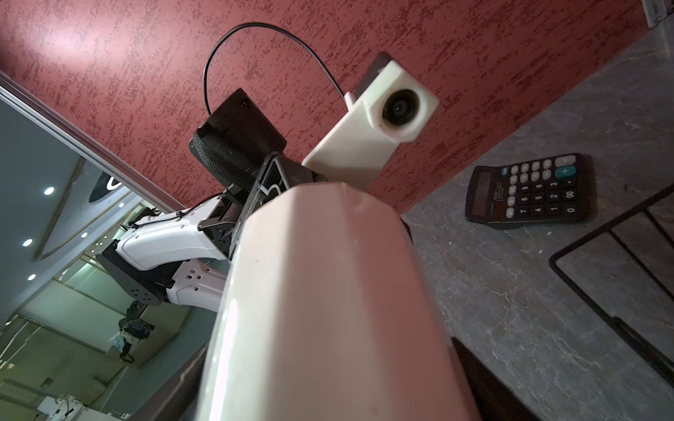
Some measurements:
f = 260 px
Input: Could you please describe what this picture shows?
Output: A large white rounded part fills the foreground, with a white robot arm behind it, a red patterned wall above, and a black calculator and a black wire frame on a grey marbled surface to the right.
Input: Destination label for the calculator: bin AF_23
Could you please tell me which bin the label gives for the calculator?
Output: The label gives bin AF_23 for the calculator.
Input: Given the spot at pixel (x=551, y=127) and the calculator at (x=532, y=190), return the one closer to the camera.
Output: calculator at (x=532, y=190)
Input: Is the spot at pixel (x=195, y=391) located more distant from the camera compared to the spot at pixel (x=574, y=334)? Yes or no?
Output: No
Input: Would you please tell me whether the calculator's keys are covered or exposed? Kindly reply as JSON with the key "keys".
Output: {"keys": "exposed"}
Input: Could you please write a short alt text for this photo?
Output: A wrist-camera view shows white robotic equipment beside a grey marbled surface and a red textured wall.
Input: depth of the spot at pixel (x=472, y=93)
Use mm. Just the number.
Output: 559
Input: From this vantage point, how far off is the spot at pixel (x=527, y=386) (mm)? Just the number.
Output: 291
